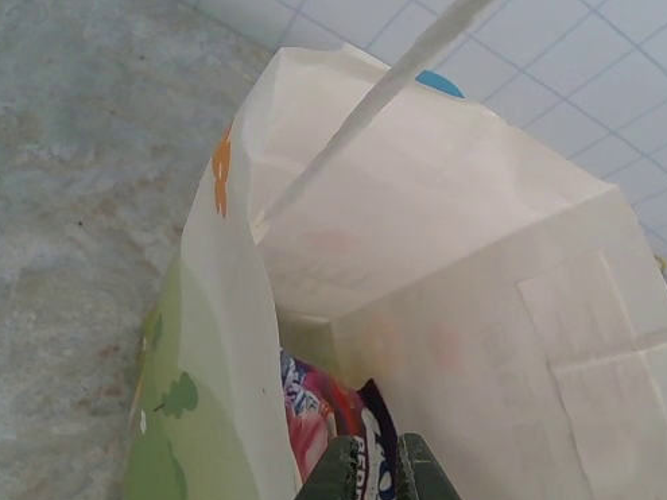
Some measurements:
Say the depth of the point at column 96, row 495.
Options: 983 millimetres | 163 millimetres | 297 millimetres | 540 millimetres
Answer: 297 millimetres
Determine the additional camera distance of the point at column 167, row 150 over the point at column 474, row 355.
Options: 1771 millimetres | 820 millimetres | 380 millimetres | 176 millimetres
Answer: 176 millimetres
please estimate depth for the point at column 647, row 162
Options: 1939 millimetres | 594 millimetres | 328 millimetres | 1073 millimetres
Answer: 594 millimetres
